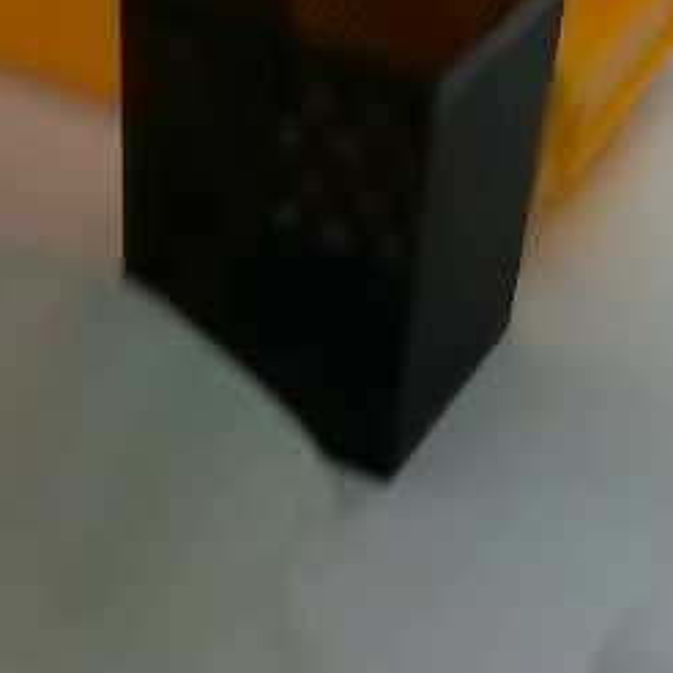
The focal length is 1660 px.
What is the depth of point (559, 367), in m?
0.425
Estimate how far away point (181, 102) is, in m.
0.340
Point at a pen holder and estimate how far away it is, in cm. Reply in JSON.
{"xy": [414, 116], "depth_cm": 32.2}
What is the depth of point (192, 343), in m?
0.323
